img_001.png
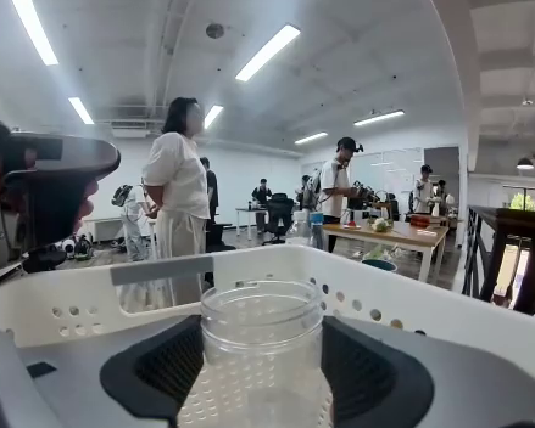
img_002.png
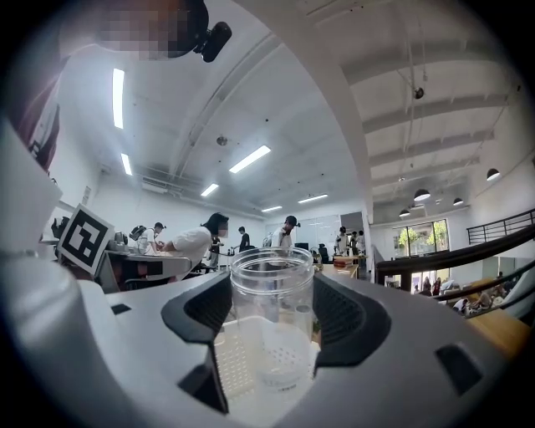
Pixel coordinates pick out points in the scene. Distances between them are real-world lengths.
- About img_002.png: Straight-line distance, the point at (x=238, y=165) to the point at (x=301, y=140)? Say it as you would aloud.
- one hundred seventy centimetres
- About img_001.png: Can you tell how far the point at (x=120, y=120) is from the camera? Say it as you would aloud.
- three hundred thirty-nine centimetres
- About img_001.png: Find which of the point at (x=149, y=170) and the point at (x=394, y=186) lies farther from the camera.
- the point at (x=394, y=186)
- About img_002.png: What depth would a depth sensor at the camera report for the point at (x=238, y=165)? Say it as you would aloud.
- two hundred sixty centimetres
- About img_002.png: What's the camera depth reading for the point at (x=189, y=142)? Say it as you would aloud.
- two hundred fifty-four centimetres
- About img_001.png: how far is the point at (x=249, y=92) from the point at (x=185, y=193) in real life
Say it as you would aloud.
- four hundred twenty-four centimetres
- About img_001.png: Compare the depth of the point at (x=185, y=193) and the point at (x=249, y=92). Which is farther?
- the point at (x=249, y=92)
